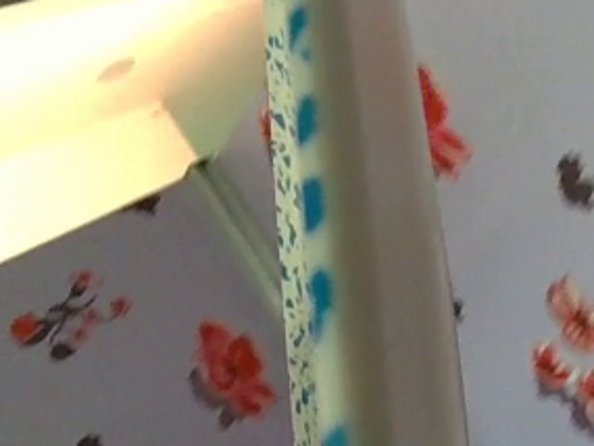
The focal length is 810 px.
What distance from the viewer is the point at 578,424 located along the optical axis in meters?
0.660

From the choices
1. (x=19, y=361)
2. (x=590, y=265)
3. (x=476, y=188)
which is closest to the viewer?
(x=590, y=265)

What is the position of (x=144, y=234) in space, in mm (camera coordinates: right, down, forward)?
(-161, 14, 921)

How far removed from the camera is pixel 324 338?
0.205 feet

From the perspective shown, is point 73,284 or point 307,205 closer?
point 307,205

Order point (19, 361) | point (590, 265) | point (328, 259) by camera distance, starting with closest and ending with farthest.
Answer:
point (328, 259) → point (590, 265) → point (19, 361)

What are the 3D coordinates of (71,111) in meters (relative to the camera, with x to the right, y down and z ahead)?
(-0.827, -0.409, 3.271)

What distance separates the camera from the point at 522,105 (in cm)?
58.1

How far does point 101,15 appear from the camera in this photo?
110.35 inches

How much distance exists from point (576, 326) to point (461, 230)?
0.128 meters

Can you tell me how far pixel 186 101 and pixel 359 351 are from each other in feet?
12.134

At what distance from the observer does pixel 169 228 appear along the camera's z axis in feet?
3.060

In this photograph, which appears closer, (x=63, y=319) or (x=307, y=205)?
(x=307, y=205)

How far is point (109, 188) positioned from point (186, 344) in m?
2.619

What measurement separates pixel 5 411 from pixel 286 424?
27.7 cm

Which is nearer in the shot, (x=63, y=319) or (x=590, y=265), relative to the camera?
(x=590, y=265)

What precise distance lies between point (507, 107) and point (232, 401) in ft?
1.498

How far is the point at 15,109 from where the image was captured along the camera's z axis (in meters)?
3.019

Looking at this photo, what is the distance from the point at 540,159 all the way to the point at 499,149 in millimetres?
39

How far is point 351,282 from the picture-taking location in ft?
0.206

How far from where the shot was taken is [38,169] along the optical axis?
334.1cm

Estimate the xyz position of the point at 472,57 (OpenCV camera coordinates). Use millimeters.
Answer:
(130, -122, 601)

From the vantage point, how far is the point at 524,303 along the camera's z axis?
65.6cm
